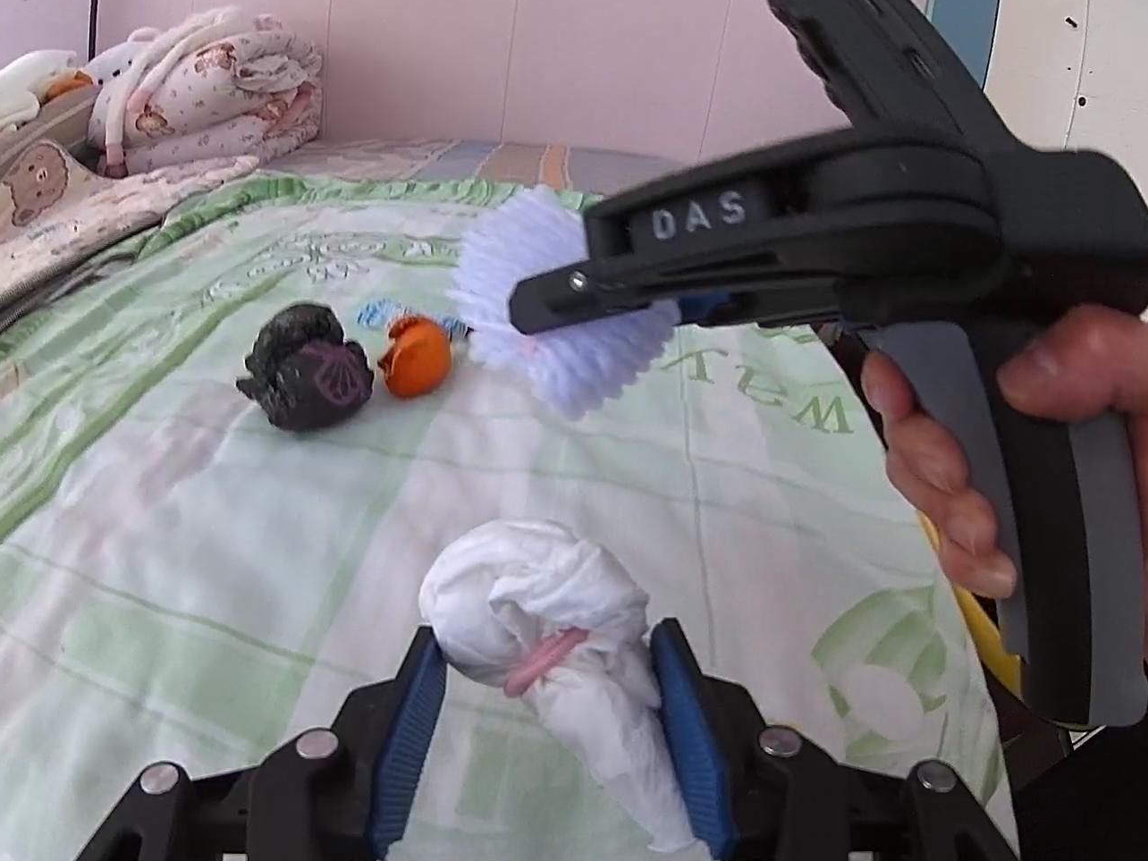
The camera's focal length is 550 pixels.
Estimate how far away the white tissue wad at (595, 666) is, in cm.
11.6
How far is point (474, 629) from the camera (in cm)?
10.9
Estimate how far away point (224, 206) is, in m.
0.689
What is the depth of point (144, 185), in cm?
76.4
